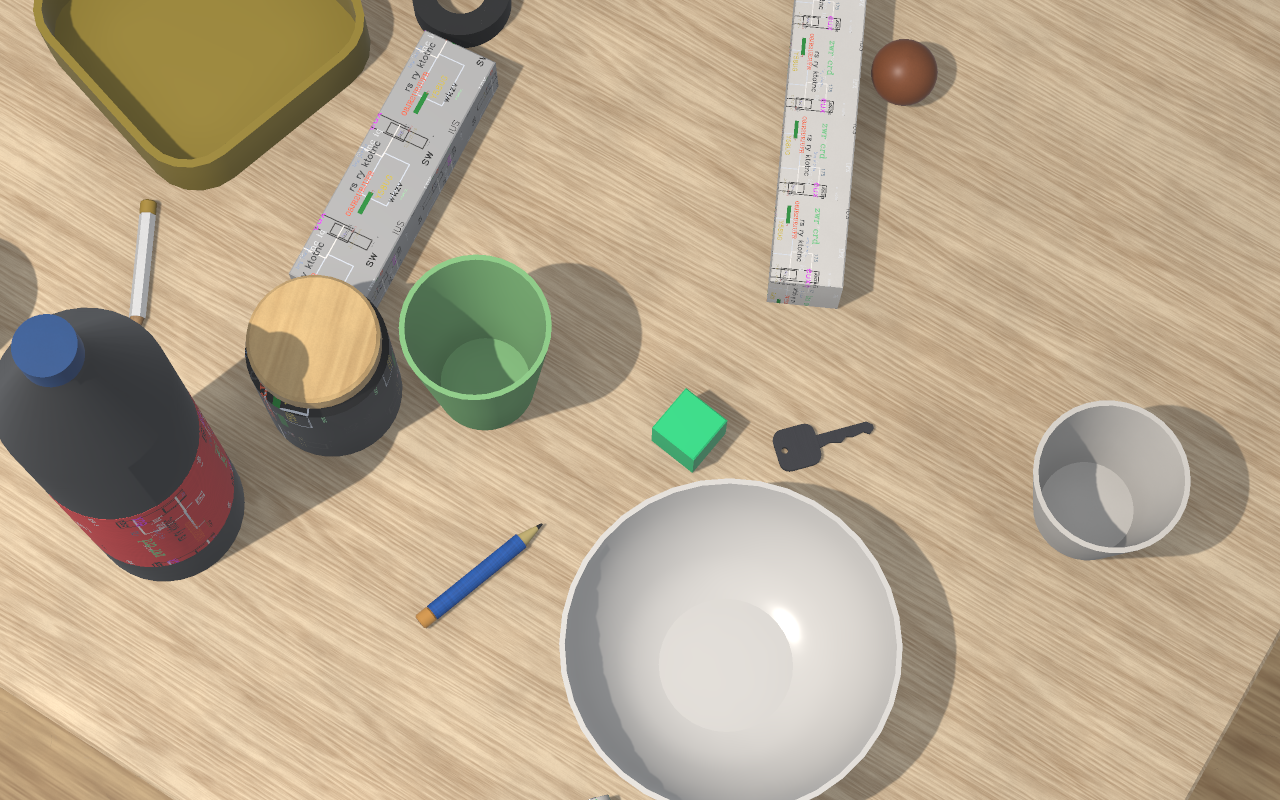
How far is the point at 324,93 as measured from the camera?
144.0cm

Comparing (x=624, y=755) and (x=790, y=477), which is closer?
(x=624, y=755)

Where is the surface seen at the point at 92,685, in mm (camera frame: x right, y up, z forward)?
(-309, -161, 1355)

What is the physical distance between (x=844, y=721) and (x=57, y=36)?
62.9 cm

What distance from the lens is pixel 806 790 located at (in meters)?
1.286

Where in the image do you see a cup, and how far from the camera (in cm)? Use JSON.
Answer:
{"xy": [1108, 480], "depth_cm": 138.9}

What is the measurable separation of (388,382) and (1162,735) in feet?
1.566

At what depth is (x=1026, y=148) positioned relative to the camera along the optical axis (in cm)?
145.0

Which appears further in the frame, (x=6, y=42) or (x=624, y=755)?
(x=6, y=42)

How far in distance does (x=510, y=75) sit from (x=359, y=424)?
0.254 m

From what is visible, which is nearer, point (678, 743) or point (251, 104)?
point (678, 743)

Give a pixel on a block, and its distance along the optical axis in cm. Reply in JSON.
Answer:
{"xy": [689, 430], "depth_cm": 136.7}

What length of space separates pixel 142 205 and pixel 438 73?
19.2cm

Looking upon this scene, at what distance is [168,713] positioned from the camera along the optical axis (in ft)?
4.432

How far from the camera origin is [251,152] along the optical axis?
1430 millimetres

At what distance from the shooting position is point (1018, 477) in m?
1.393

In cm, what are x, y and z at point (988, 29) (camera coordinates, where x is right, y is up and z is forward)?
(21.3, 22.7, 147.1)

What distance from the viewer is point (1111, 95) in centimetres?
146.0

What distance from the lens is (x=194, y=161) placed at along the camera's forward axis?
1403mm
